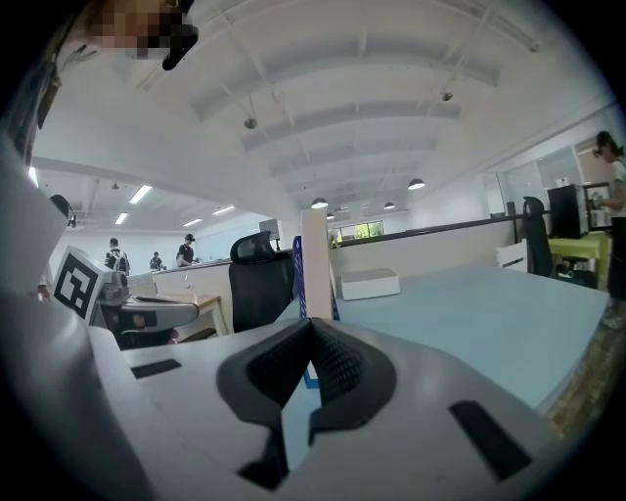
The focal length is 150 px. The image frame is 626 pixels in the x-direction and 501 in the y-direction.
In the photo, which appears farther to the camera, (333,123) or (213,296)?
(333,123)

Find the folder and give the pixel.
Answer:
(315, 259)

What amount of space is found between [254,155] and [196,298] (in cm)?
372.3

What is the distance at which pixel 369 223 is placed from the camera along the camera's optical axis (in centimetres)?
588.4

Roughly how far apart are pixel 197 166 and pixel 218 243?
12.195ft

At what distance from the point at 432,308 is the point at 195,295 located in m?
1.38

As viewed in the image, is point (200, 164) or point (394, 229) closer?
point (200, 164)

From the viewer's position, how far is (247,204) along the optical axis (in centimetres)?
352.1

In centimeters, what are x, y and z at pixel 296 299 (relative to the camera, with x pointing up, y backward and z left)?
(-27.2, -73.8, 9.0)

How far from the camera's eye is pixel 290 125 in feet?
8.53

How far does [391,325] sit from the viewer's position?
1.248 feet

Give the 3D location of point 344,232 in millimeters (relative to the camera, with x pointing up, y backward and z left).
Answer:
(648, -6179, -1300)

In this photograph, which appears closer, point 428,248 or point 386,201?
point 428,248

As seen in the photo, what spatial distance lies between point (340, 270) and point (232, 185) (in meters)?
3.28

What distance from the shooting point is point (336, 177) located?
182.44 inches

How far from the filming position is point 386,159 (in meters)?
3.79

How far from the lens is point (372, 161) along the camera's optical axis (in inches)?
154.25

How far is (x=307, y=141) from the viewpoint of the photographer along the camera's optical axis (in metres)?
3.12
